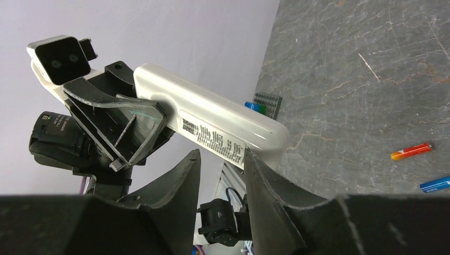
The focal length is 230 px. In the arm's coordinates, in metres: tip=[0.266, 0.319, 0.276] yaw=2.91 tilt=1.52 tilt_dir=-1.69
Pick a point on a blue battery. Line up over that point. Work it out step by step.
Blue battery: pixel (438, 184)
Going straight down, the gripper lands: right of the image
Error right in the image ≈ -0.002 m
Error up in the image ≈ 0.014 m
Image right, in the arm's axes = (cos(yaw), sin(yaw)) = (cos(2.91), sin(2.91)) = (-0.973, 0.230)
Image up, in the arm's axes = (-sin(yaw), cos(yaw)) = (-0.230, -0.973)
Move = error right × image right + error up × image up = -0.002 × (-0.973, 0.230) + 0.014 × (-0.230, -0.973) = (-0.001, -0.014) m
Goal = tip + move = (0.266, 0.319) + (-0.001, -0.014) = (0.265, 0.305) m
Distance to move = √((-0.001)² + (-0.014)²) = 0.014 m
Lined up before the move (within 0.02 m)? 0.014 < 0.02, so yes
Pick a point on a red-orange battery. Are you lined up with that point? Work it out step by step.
Red-orange battery: pixel (422, 148)
Going straight down, the gripper lands: right of the image
Error right in the image ≈ 0.002 m
Error up in the image ≈ 0.055 m
Image right, in the arm's axes = (cos(yaw), sin(yaw)) = (cos(2.91), sin(2.91)) = (-0.973, 0.230)
Image up, in the arm's axes = (-sin(yaw), cos(yaw)) = (-0.230, -0.973)
Move = error right × image right + error up × image up = 0.002 × (-0.973, 0.230) + 0.055 × (-0.230, -0.973) = (-0.015, -0.053) m
Goal = tip + move = (0.266, 0.319) + (-0.015, -0.053) = (0.251, 0.266) m
Distance to move = √((-0.015)² + (-0.053)²) = 0.055 m
Lined up (within 0.02 m)? 0.055 ≥ 0.02, so no
